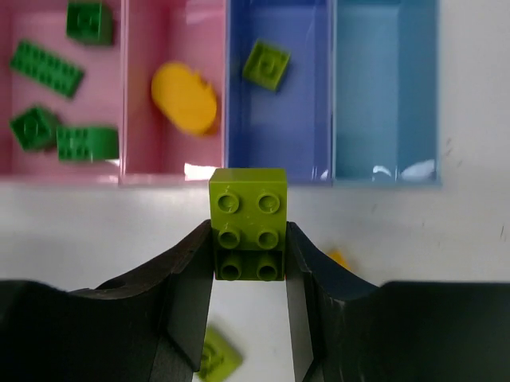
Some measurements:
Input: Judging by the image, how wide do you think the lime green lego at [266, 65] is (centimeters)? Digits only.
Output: 3.4
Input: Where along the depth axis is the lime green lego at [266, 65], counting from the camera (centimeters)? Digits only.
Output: 27.3
